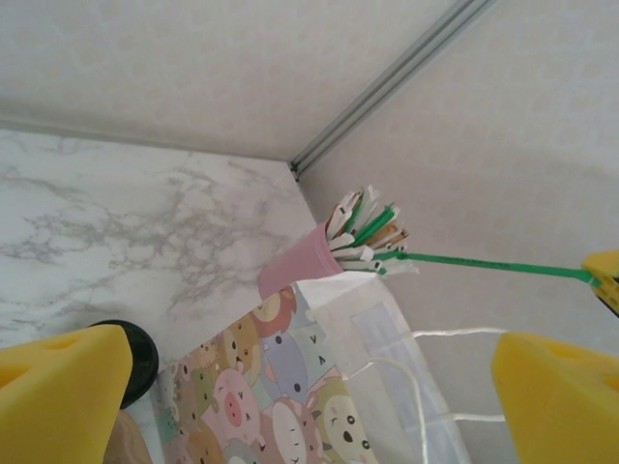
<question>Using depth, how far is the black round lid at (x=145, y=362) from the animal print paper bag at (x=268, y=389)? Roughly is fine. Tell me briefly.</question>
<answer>About 17 cm, straight-line.</answer>
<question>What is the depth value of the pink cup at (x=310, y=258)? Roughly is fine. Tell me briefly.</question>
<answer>Maybe 54 cm.</answer>
